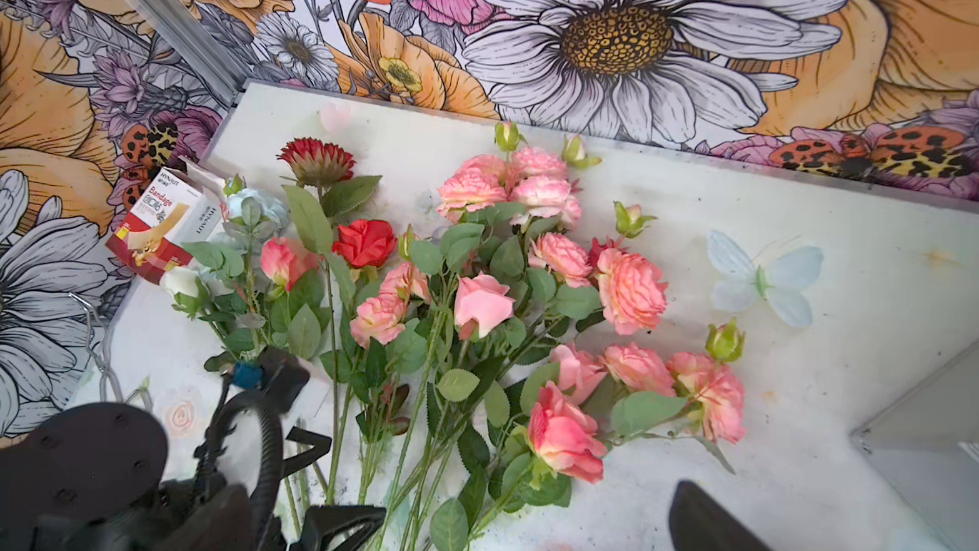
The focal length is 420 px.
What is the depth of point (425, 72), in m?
0.55
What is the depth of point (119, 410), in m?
0.22
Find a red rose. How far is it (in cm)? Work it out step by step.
Position in the image: (367, 241)
Edge pixels: (364, 219), (364, 266)
Size in the image = 266 - 219 = 47 px
Actual size ≈ 5.3 cm
Distance from the camera = focal length × actual size / size in the image = 420 × 5.3 / 47 = 47.4 cm
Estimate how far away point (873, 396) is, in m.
0.37
